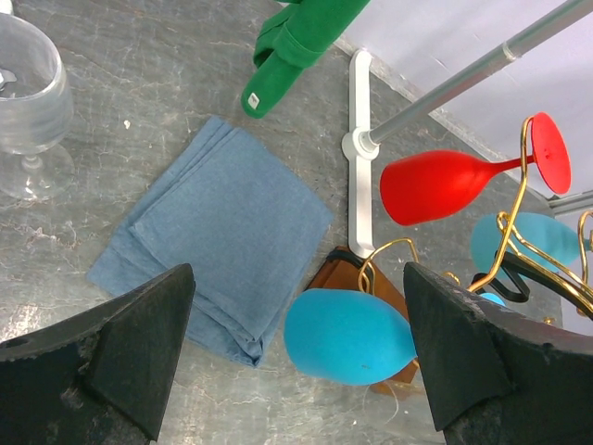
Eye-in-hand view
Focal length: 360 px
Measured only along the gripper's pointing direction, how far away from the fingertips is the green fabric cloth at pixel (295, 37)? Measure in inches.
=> Approximately 9.5 inches
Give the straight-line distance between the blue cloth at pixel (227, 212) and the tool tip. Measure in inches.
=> Approximately 11.6 inches
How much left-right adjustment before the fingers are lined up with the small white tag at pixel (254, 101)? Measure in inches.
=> Left: 1.8 inches
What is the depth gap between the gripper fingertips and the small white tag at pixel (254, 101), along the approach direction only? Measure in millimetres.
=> Approximately 267 millimetres
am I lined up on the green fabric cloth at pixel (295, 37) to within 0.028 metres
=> Yes
